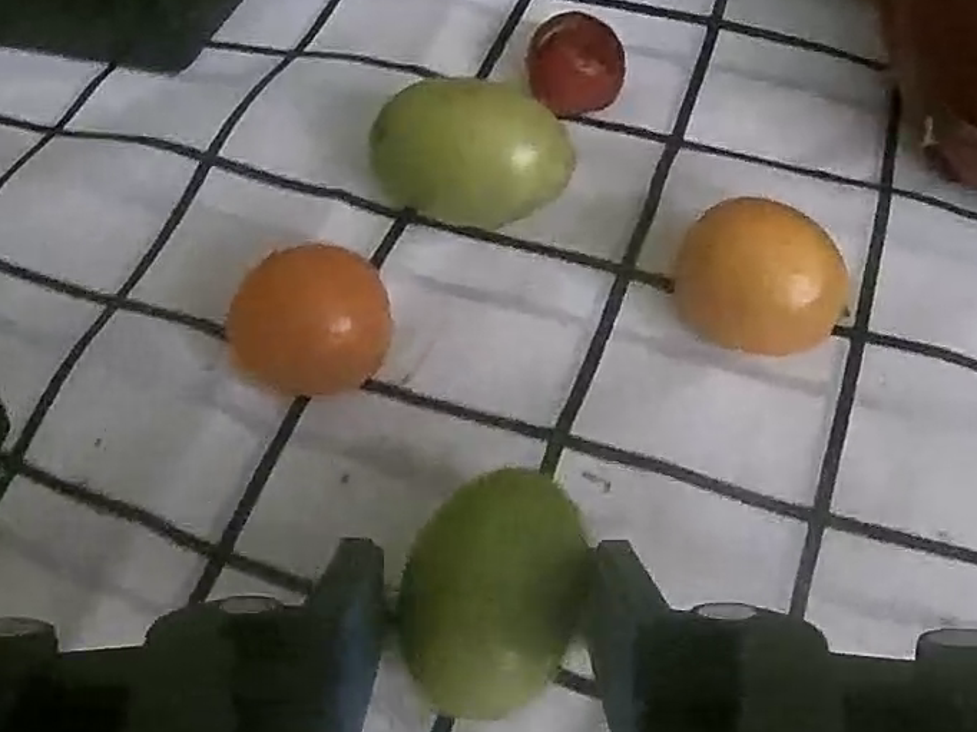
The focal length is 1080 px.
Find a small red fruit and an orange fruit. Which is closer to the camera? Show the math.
Small red fruit: at (573, 60), depth ≈ 22.2 cm
Orange fruit: at (757, 274), depth ≈ 18.0 cm
Compare the depths: 18.0 < 22.2
Closer to the camera: orange fruit
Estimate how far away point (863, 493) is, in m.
0.173
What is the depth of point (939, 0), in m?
0.186
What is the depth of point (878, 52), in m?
0.239
